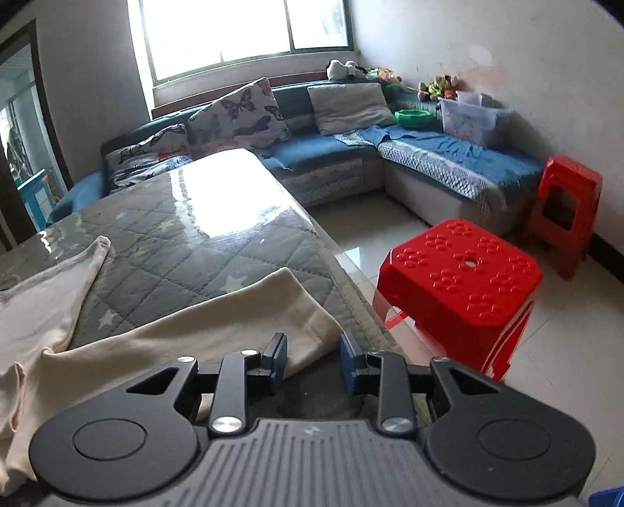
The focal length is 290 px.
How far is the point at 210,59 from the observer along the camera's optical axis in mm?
1985

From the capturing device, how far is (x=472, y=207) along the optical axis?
1058mm

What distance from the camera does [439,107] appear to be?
1545 millimetres

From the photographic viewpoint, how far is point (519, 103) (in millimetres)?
1129

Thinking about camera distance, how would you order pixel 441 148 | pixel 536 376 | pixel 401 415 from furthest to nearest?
pixel 441 148 → pixel 536 376 → pixel 401 415

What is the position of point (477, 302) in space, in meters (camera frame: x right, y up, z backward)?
(0.278, -0.051, -0.429)

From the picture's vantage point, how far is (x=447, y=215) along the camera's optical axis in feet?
4.017

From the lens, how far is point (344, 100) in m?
1.812

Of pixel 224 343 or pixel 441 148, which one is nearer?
pixel 224 343

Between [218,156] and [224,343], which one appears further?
[218,156]

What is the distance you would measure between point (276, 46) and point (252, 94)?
1121 mm

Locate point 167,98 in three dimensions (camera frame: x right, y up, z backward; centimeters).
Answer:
(-130.1, 153.9, -195.1)

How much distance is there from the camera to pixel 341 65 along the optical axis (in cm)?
181.0

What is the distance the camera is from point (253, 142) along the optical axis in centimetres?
170.7

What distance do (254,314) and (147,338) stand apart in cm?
8.4

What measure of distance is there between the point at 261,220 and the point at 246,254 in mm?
58

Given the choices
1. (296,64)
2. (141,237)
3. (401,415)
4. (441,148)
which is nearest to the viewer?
(401,415)

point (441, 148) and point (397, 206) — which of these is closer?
point (441, 148)

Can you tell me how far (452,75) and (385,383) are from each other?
7.254ft

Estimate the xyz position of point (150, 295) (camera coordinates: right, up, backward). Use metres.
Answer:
(-0.146, -0.021, -0.225)

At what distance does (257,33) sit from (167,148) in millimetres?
1577

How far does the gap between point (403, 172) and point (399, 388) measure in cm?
152.8

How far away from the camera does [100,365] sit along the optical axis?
0.160 metres
